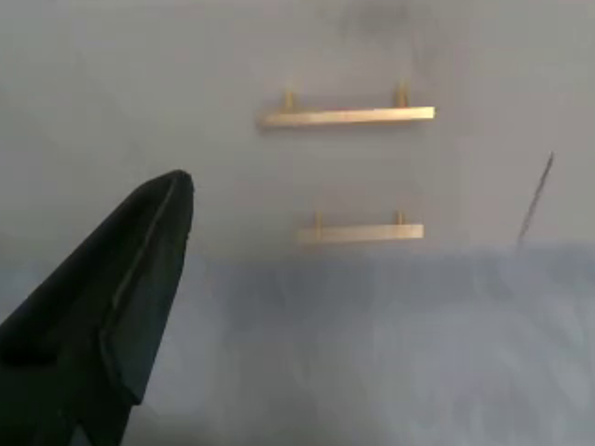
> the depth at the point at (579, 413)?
The distance between the camera and the point at (579, 413) comes out to 0.741 meters.
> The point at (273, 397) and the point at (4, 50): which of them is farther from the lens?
Comparing how far the point at (273, 397) and the point at (4, 50) are from the camera, the farther is the point at (273, 397).
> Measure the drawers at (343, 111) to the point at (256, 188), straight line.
The distance separating the drawers at (343, 111) and the point at (256, 188) is roughly 0.171 meters.
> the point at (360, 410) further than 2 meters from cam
no
